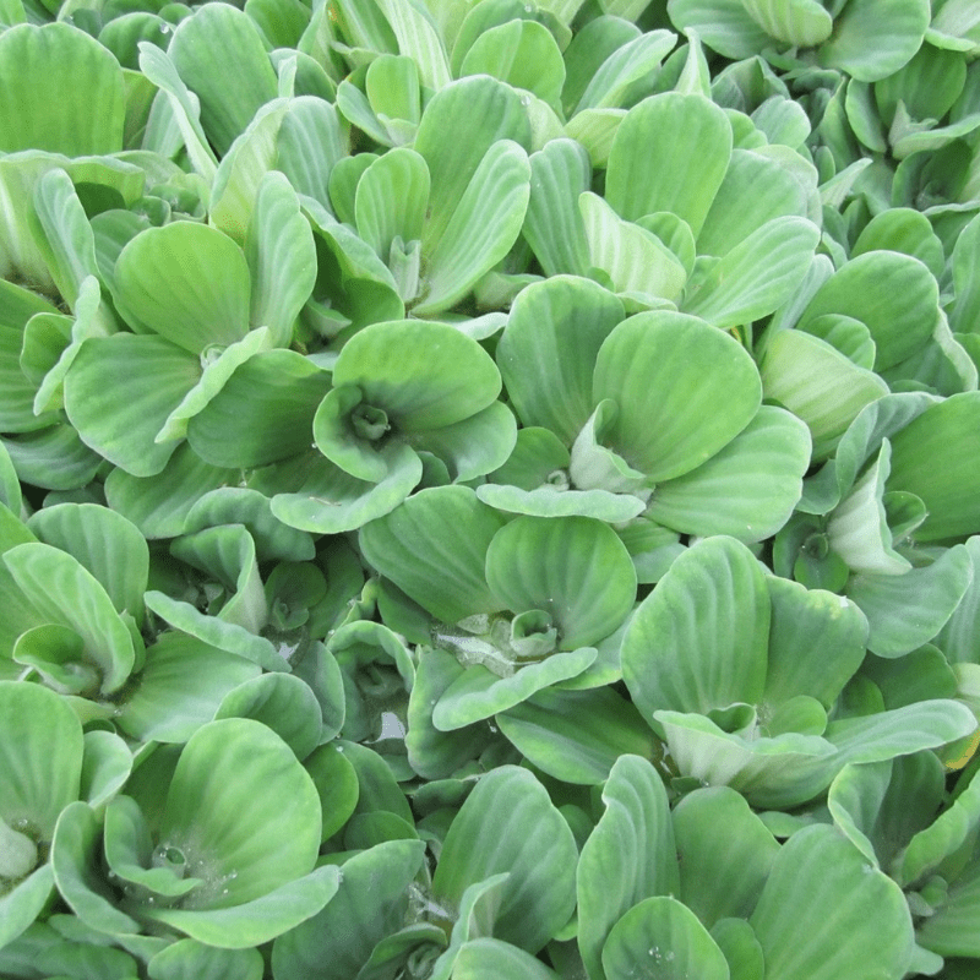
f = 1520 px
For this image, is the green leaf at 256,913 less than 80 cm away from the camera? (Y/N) Y
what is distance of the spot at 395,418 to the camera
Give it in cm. roughly 62.3 cm
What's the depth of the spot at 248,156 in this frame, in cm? roughly 62.3 cm
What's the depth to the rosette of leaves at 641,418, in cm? roughly 61.9 cm
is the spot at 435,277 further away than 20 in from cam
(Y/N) Y
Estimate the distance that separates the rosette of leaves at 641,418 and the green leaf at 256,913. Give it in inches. roughly 9.8 in
